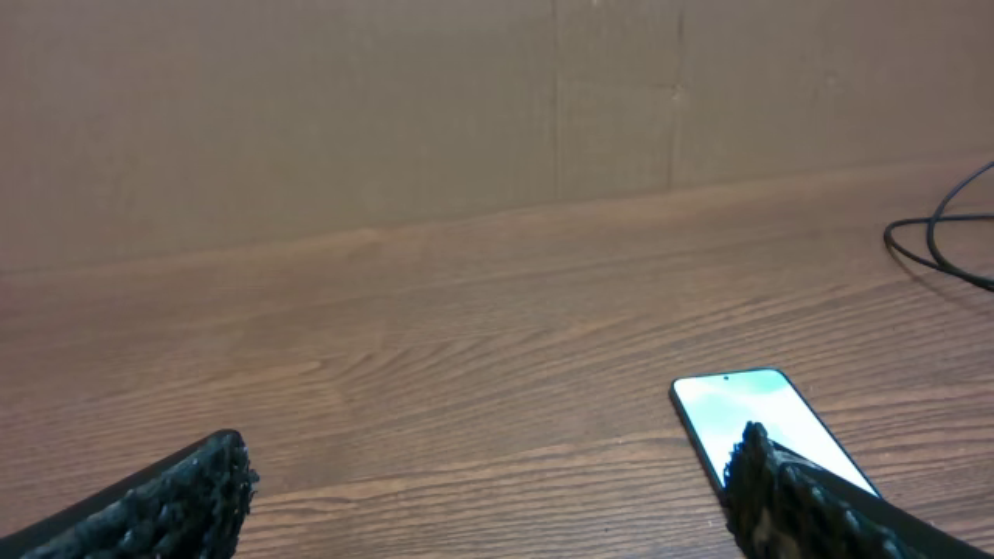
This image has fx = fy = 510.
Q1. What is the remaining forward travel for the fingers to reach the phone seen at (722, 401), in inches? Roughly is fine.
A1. approx. 7 inches

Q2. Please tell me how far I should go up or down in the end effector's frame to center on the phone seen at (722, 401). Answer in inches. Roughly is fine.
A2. down by 5 inches

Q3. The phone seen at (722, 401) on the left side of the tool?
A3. no

